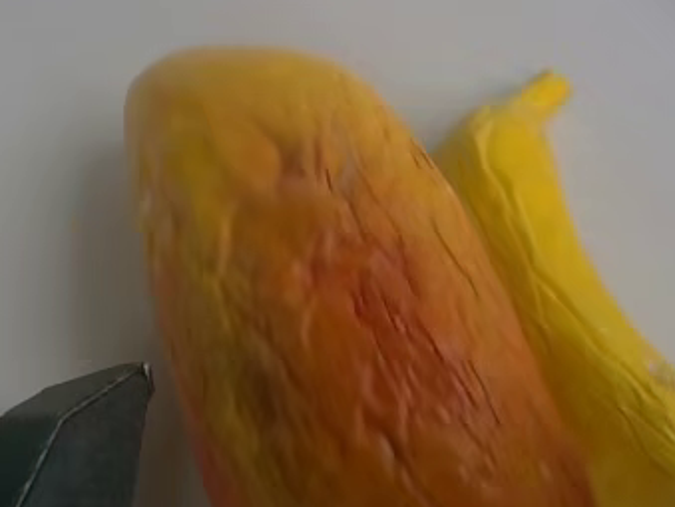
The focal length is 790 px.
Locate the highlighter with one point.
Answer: I can't see the highlighter here.
Please tell me the depth of the mango at x=359, y=386 as seen from the camera.
Answer: ~8.8 centimetres
What is the depth value of the surface at x=224, y=340?
Answer: ~9.4 centimetres
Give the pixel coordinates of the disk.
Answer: I don't see the disk anywhere in the frame.
Please report the distance between the lens and the surface at x=594, y=283.
Answer: ~13.0 centimetres
